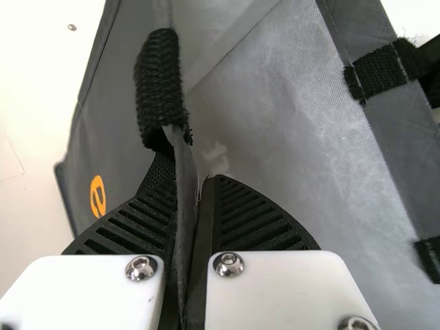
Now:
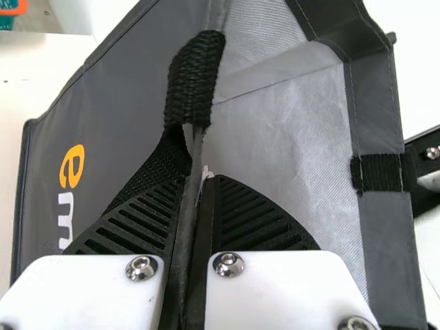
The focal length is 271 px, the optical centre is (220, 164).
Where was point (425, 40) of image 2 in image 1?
out of view
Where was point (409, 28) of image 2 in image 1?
out of view
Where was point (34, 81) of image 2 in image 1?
out of view
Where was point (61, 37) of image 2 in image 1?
out of view
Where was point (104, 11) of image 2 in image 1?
out of view
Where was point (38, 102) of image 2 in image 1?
out of view
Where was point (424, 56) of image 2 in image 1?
out of view
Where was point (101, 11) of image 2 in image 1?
out of view
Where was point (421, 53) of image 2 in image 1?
out of view
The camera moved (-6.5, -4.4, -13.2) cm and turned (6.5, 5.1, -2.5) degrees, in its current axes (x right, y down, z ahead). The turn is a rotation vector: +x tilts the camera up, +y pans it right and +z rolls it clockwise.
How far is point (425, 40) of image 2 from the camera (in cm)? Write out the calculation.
Match in image 1: out of view, so can't triangulate
Depth ~ 34.1 cm
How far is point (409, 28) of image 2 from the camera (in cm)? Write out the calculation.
Match in image 1: out of view, so can't triangulate
Depth ~ 34.8 cm
